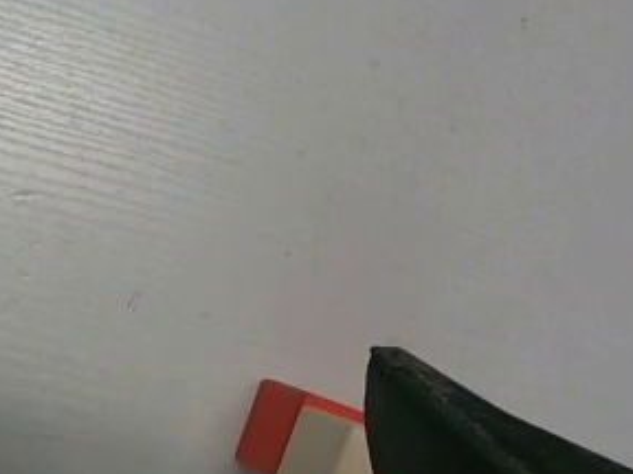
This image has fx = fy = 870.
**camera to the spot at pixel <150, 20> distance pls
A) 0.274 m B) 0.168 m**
A

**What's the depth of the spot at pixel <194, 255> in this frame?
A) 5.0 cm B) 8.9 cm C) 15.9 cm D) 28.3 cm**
D

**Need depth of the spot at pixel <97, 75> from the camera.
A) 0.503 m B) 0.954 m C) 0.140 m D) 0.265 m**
D

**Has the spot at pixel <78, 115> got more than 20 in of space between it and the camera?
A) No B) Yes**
A

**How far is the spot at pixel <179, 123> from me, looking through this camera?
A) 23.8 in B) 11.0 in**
B

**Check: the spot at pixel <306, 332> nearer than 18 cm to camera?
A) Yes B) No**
B

